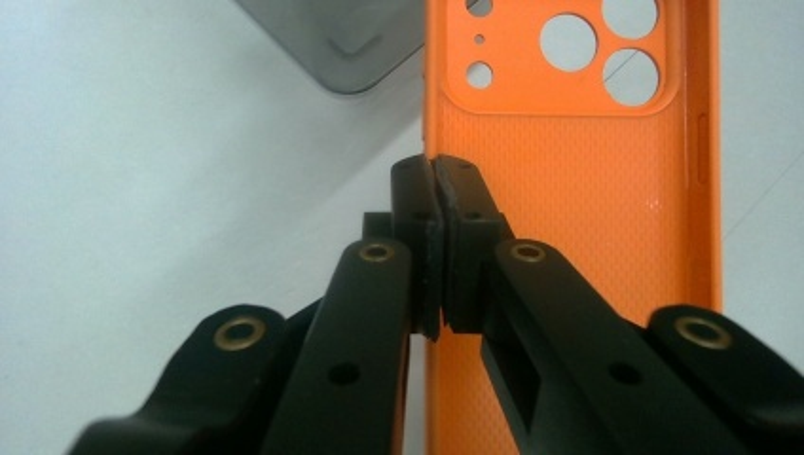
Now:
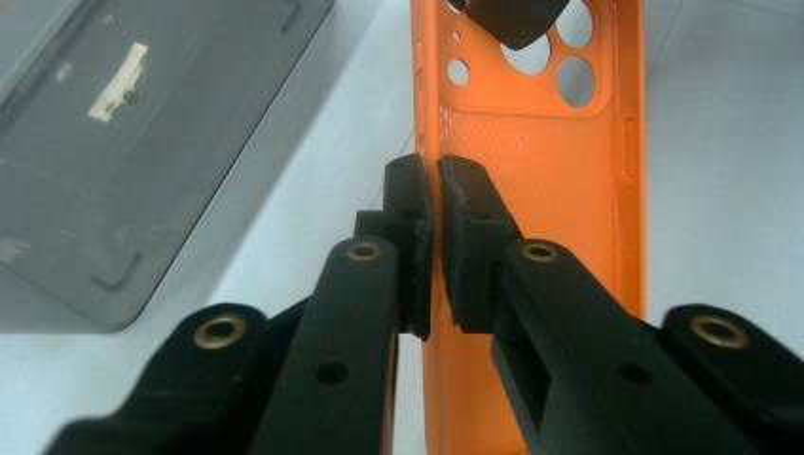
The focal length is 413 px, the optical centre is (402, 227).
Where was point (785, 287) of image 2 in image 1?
out of view
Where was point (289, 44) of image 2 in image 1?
out of view
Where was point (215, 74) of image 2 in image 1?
out of view
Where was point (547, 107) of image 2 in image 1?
moved
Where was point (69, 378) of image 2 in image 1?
[286, 118]
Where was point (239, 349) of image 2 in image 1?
on the gripper
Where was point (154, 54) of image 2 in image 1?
out of view
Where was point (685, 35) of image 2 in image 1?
out of view
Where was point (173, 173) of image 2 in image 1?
out of view
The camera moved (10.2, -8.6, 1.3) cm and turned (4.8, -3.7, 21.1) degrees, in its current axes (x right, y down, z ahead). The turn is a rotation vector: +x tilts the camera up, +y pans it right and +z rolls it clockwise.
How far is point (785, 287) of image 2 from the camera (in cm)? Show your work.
In image 1: out of view, so can't triangulate
Estimated depth ≈ 16.3 cm
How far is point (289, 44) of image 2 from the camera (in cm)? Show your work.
In image 1: out of view, so can't triangulate
Estimated depth ≈ 21.5 cm
